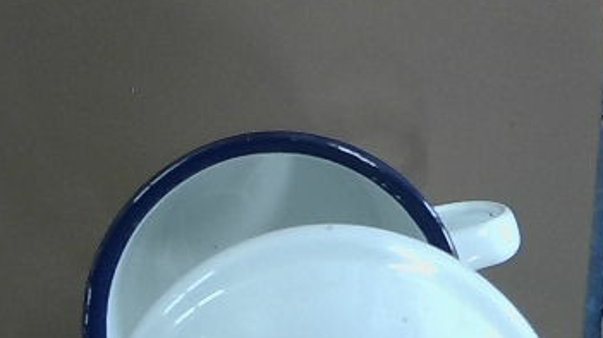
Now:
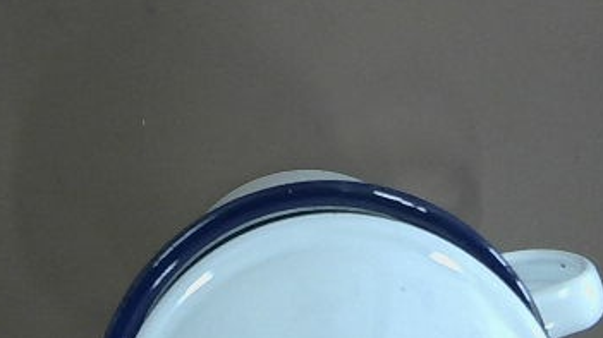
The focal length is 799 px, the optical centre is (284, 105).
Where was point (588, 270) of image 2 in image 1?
[506, 213]
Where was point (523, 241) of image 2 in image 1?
[463, 195]
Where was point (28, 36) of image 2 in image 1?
[32, 12]
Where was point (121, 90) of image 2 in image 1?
[113, 60]
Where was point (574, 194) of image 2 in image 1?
[510, 157]
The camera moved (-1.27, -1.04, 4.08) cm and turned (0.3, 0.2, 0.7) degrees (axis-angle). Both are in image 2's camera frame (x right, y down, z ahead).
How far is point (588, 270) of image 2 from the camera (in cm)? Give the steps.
Same point in image 1: (506, 213)
Lens distortion: small
With the camera's turn undone = (506, 213) rotated by (-0.3, -0.2, -0.7) degrees = (504, 214)
Shift in x = 504 - 588 = -84 px
Pixels from centre = 504 - 284 = 220 px
Depth = (focal length × move right - pixels from centre × move ahead) / shift = (799 × (-1.27) - 220 × 4.08) / (-84) = (-1014.73 - 897.6) / (-84) = -1912.33 / (-84) = 22.8 cm
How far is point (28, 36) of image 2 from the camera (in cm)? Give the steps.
Same point in image 1: (32, 12)
Lens distortion: small
With the camera's turn undone = (32, 12) rotated by (-0.3, -0.2, -0.7) degrees = (28, 19)
Shift in y = 19 - 36 = -17 px
Pixels from centre = 19 - 105 = -86 px
Depth = (focal length × move down - pixels from centre × move ahead) / shift = (799 × (-1.04) - (-86) × 4.08) / (-17) = (-830.96 - (-350.88)) / (-17) = -480.08 / (-17) = 28.2 cm
